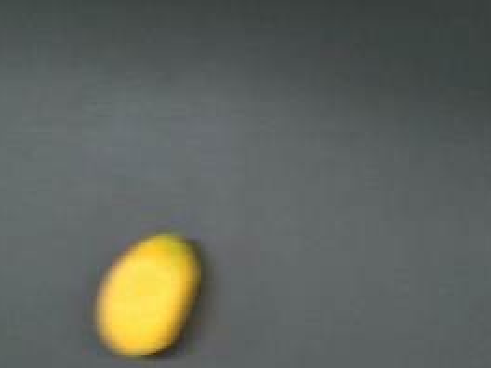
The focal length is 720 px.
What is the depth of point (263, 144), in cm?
50.8
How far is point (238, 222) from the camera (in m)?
0.508
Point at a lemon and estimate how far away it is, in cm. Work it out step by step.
Location: (147, 294)
Endpoints: (119, 353), (178, 235)
Size in the image = sqrt((178 - 119)**2 + (353 - 235)**2) = 132 px
Physical size ~ 8.8 cm
Depth = focal length * physical size / size in the image = 720 * 8.8 / 132 = 48.0 cm
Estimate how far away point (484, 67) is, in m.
0.509
